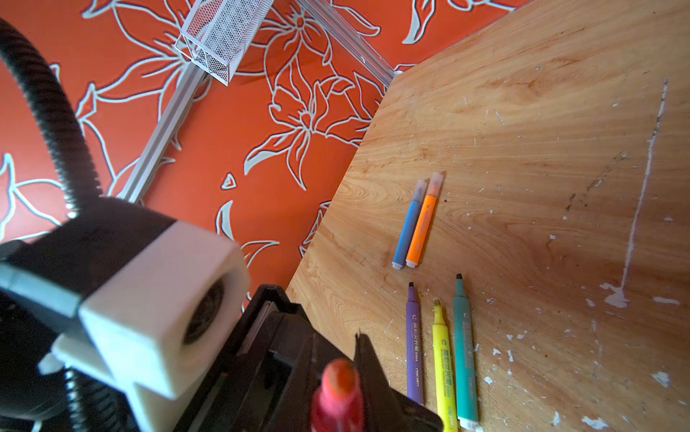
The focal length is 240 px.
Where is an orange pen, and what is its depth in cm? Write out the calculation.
Pixel: (437, 179)
Edges: (410, 266), (438, 172)
Size in pixels = √((438 − 410)² + (266 − 172)²) = 98 px
Actual size ≈ 13.6 cm
Distance from the camera = focal length × actual size / size in pixels = 240 × 13.6 / 98 = 33.3 cm
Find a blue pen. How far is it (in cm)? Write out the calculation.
Pixel: (415, 206)
Edges: (396, 269), (423, 180)
Size in pixels = √((423 − 396)² + (269 − 180)²) = 93 px
Actual size ≈ 13.7 cm
Distance from the camera = focal length × actual size / size in pixels = 240 × 13.7 / 93 = 35.4 cm
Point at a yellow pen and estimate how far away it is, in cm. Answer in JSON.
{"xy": [442, 341], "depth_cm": 24.2}
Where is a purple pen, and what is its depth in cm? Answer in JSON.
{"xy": [415, 375], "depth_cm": 25.1}
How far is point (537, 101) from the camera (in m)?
0.28
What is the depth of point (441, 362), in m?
0.23
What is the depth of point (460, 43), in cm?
48.3
